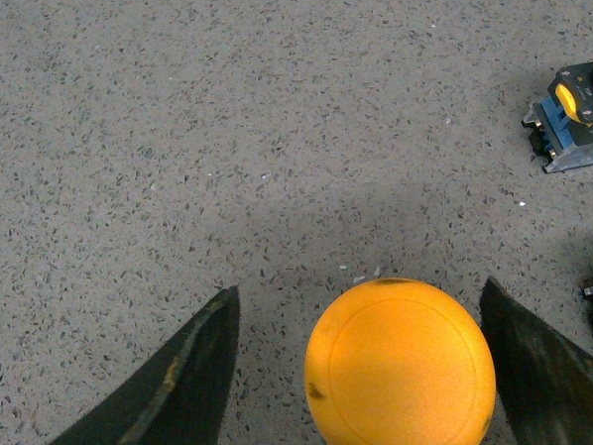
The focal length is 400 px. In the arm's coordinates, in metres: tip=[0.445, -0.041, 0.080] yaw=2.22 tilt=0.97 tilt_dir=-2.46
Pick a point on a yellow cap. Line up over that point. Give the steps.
Yellow cap: pixel (400, 365)
Where the gripper would land: (351, 296)
Gap right in the picture ≈ 0.007 m
Gap up in the picture ≈ -0.018 m
Picture right, in the arm's axes = (cos(yaw), sin(yaw)) = (cos(2.22), sin(2.22)) = (-0.605, 0.797)
Picture up, in the arm's axes = (-sin(yaw), cos(yaw)) = (-0.797, -0.605)
Move = gap right · picture right + gap up · picture up = 0.007 · (-0.605, 0.797) + (-0.018) · (-0.797, -0.605) = (0.010, 0.016) m
Target = tip + move = (0.445, -0.041) + (0.010, 0.016) = (0.455, -0.025) m
Distance to move = √(0.010² + 0.016²) = 0.019 m
Lined up already (within 0.02 m)? 0.019 < 0.02, so yes
